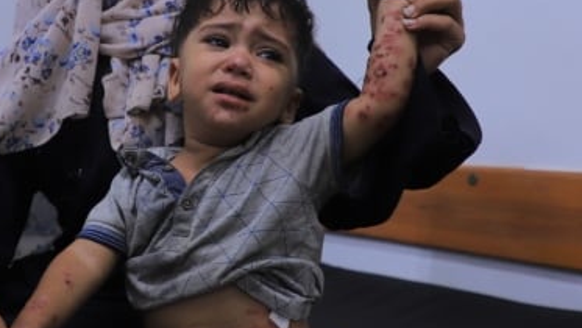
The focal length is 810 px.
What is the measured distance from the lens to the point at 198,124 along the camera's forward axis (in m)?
1.00

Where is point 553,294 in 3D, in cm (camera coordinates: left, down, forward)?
(-51, 25, 168)

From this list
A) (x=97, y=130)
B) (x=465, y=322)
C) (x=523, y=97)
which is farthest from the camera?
(x=523, y=97)

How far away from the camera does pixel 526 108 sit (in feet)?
5.66

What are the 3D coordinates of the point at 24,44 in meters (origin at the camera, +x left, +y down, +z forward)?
(0.39, -0.18, 1.16)

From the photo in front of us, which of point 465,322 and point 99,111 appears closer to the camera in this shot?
point 99,111

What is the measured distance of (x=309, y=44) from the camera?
105 cm

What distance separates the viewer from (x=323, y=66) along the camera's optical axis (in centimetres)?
109

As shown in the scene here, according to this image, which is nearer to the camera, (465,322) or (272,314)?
(272,314)

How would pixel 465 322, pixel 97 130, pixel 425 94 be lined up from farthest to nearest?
pixel 465 322
pixel 97 130
pixel 425 94

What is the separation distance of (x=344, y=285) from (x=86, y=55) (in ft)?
2.78

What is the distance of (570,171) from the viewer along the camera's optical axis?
5.40 feet

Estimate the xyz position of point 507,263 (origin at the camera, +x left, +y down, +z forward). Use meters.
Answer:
(-0.44, 0.20, 1.76)

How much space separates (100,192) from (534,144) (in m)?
0.96

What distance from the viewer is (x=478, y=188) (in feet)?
5.80

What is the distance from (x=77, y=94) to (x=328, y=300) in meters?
0.72

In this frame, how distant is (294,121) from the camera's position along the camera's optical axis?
3.49ft

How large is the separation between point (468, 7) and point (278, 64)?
3.12ft

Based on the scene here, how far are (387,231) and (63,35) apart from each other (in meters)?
1.06

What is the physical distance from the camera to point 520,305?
5.17 ft

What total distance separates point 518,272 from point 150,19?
98 centimetres

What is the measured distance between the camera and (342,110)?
0.92m
